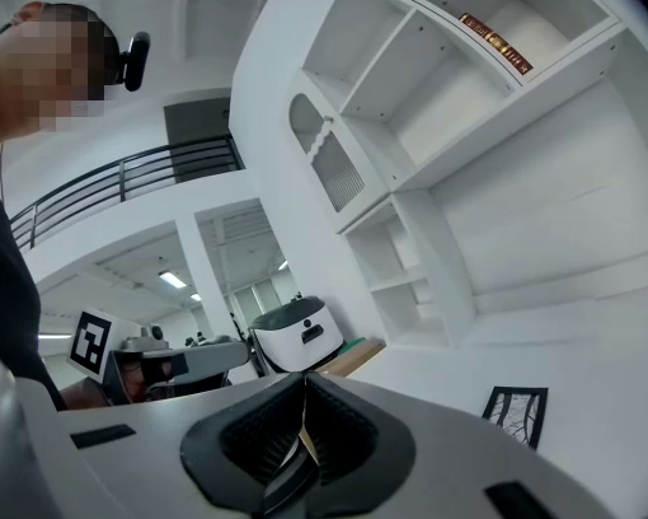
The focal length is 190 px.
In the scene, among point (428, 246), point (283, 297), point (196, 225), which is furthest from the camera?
point (283, 297)

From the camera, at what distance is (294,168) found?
4.447 feet

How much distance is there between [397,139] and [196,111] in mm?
3898

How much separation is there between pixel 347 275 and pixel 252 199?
5.261 feet

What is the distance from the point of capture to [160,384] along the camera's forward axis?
0.12 m

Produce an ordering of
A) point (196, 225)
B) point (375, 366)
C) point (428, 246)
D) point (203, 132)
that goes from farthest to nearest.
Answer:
1. point (203, 132)
2. point (196, 225)
3. point (375, 366)
4. point (428, 246)

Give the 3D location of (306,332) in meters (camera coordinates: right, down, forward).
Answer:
(-0.106, 0.467, 1.172)

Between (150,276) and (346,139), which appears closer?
(346,139)

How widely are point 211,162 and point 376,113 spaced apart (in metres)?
2.62

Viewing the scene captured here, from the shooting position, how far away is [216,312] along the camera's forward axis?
168.6 centimetres

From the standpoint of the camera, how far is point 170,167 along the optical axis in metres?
2.06

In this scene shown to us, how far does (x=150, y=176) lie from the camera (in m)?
1.92

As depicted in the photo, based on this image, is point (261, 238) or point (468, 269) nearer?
point (468, 269)

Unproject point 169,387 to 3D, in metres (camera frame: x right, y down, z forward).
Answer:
(-0.149, 0.122, 0.129)

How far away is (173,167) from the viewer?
81.87 inches

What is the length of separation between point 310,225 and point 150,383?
136.2cm

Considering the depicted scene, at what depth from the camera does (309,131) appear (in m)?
0.72

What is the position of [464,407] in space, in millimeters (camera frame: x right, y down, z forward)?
(300, 297, 287)

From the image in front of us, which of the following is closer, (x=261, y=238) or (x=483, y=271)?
(x=483, y=271)

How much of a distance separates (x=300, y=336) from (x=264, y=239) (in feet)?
10.05

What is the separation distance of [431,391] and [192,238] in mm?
2224

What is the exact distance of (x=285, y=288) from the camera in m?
4.98

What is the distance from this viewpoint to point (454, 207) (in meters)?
0.62
